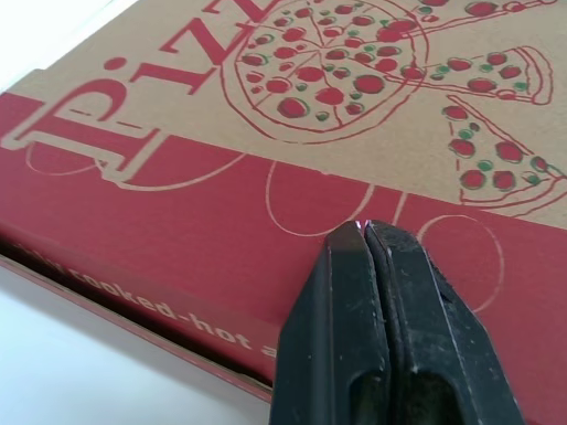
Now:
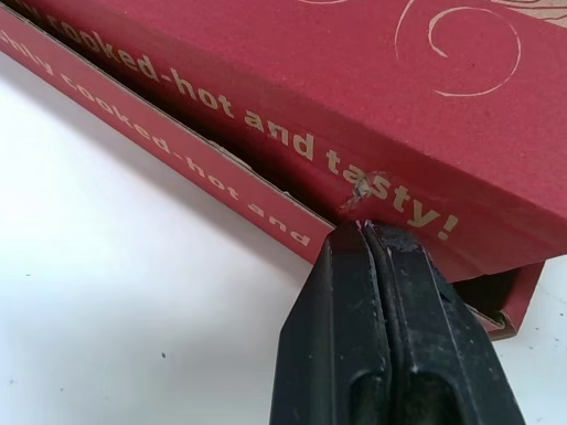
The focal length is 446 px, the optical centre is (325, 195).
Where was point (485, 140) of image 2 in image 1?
hidden
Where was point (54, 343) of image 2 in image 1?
out of view
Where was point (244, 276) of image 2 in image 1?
out of view
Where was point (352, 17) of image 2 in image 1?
hidden
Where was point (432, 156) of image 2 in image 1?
hidden
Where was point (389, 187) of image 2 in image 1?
hidden
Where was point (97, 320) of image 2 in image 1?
out of view
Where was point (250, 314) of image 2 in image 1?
out of view
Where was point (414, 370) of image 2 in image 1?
on the gripper
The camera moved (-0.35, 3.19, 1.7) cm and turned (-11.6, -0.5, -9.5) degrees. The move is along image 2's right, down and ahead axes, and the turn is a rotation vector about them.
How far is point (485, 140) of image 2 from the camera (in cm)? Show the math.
Same point in image 1: hidden, so can't triangulate
Depth by eye ≈ 7.7 cm
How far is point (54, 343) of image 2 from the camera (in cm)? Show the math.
Same point in image 1: out of view, so can't triangulate
Depth by eye ≈ 14.0 cm
